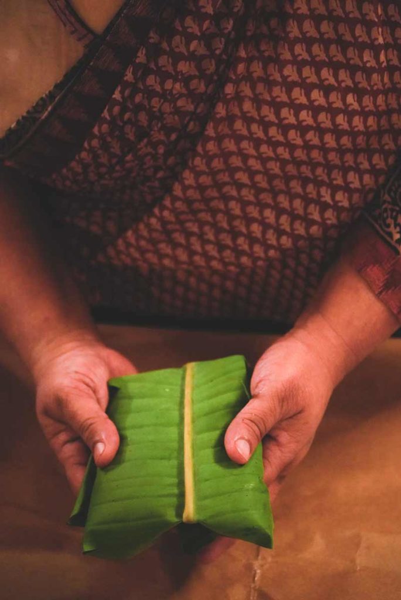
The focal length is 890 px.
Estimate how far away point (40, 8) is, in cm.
72.7
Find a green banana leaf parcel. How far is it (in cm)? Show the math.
Location: (173, 462)
Edge pixels: (112, 557), (242, 357)
Size in the image = √((242 − 112)² + (557 − 357)²) = 239 px
Real size ≈ 18.0 cm
Distance from the camera = focal length × real size ÷ size in the image = 890 × 18.0 ÷ 239 = 67.0 cm
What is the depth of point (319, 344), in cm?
79.8
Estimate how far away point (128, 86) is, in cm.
74.5
